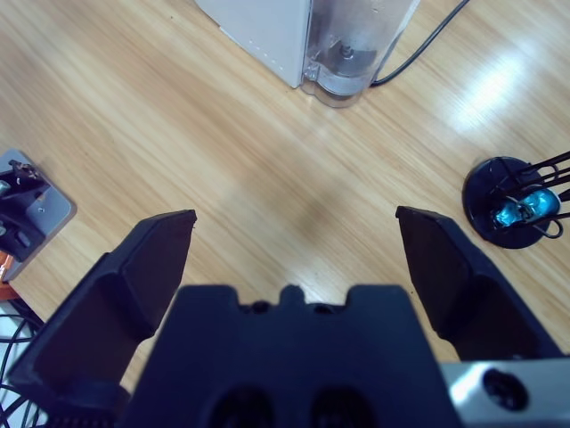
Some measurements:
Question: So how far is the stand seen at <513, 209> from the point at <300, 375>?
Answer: roughly 32.6cm

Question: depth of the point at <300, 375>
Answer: roughly 4.6cm

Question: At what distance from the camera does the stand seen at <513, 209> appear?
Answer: roughly 27.3cm

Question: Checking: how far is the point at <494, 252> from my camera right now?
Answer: roughly 30.7cm

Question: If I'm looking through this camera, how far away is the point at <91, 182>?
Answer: roughly 29.4cm

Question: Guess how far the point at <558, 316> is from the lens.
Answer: roughly 30.1cm

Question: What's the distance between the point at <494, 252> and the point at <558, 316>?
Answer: roughly 10.8cm

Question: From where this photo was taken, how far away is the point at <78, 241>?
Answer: roughly 28.5cm

